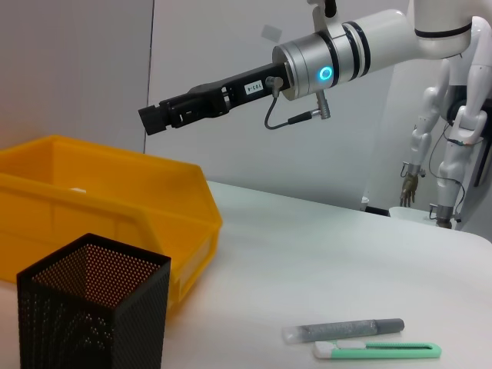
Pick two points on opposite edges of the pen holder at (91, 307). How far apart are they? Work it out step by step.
Real span ≈ 9.7 cm
Edge pixels: (18, 301), (167, 301)
Apparent span = 167 - 18 = 149 px
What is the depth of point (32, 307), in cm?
29.3
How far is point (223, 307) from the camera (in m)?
0.476
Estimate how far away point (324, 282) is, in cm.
54.9
